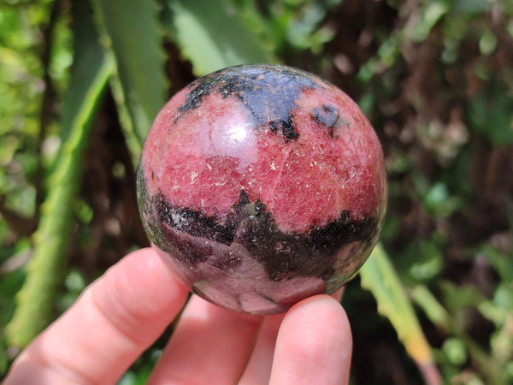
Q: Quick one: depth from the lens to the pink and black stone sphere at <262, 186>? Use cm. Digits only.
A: 17.2
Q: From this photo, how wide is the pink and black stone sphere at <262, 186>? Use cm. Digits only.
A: 5.7
